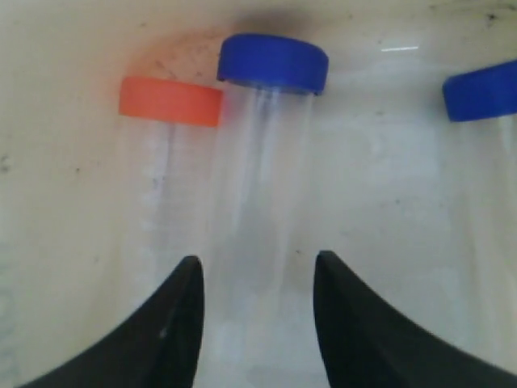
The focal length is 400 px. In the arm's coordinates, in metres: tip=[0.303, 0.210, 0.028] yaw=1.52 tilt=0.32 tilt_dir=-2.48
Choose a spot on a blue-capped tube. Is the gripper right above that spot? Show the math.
Blue-capped tube: pixel (268, 162)
Where the gripper would land: (267, 258)
Gap right in the picture ≈ -0.001 m
Gap up in the picture ≈ 0.035 m
Picture right, in the arm's axes = (cos(yaw), sin(yaw)) = (cos(1.52), sin(1.52)) = (0.051, 0.999)
Picture up, in the arm's axes = (-sin(yaw), cos(yaw)) = (-0.999, 0.051)
Move = gap right · picture right + gap up · picture up = -0.001 · (0.051, 0.999) + 0.035 · (-0.999, 0.051) = (-0.035, 0.001) m
New position = tip + move = (0.303, 0.210) + (-0.035, 0.001) = (0.268, 0.211) m
Length of the move = √((-0.035)² + 0.001²) = 0.035 m
Lined up (within 0.02 m)? 0.035 ≥ 0.02, so no
